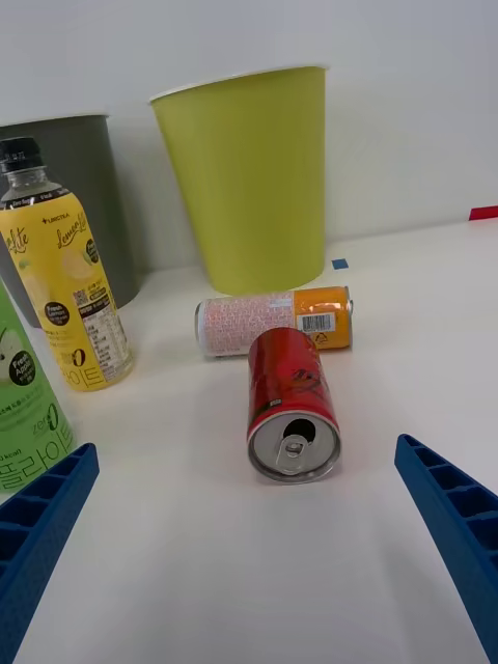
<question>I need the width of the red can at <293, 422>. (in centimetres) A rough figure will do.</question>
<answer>5</answer>
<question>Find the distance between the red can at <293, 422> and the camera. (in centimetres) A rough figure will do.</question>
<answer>22</answer>
